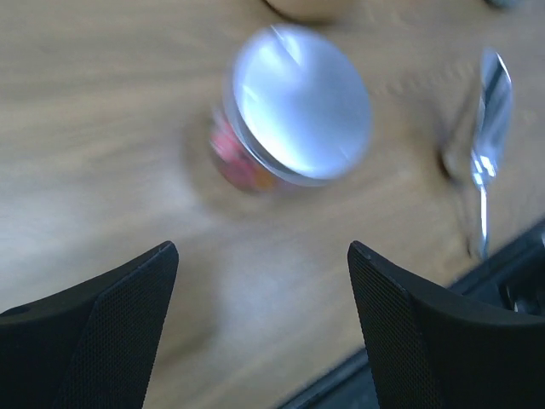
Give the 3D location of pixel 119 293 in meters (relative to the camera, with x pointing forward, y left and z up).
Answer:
(0.097, 0.045, -0.025)

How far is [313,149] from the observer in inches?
6.91

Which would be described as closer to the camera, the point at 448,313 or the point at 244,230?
the point at 448,313

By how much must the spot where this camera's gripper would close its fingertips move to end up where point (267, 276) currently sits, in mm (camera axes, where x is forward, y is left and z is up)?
(75, -2, -27)

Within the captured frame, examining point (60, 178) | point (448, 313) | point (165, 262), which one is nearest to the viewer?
point (448, 313)

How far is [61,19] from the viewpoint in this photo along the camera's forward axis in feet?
0.64

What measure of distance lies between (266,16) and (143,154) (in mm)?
153

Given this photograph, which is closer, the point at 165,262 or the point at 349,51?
the point at 165,262

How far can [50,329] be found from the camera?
6.8cm

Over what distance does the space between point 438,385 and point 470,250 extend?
11.75 inches

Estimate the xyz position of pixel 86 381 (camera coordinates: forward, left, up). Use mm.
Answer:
(80, 46, -42)

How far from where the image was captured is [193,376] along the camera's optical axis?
192 millimetres

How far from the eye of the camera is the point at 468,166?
0.959 feet

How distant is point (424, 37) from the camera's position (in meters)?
0.35

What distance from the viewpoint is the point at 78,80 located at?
19.2 centimetres

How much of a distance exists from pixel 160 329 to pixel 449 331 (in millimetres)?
107

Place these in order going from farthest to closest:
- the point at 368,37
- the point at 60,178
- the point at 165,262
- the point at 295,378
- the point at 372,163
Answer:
the point at 368,37 > the point at 372,163 > the point at 295,378 > the point at 60,178 > the point at 165,262

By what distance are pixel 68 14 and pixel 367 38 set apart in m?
0.24

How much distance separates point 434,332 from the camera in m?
0.07

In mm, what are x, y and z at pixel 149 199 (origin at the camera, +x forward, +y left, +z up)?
(199, 75, 5)

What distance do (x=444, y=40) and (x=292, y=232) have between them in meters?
0.30

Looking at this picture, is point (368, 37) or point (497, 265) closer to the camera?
point (368, 37)

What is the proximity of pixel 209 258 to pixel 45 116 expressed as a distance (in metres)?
0.12

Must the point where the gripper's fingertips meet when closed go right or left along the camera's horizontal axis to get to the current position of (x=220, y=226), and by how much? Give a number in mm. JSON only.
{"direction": "left", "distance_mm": 29}

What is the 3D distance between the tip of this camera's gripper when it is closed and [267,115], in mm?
68

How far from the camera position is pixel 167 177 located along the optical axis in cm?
20.6

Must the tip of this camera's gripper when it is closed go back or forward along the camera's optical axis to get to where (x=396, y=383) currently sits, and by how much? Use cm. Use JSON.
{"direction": "back", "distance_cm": 5.6}
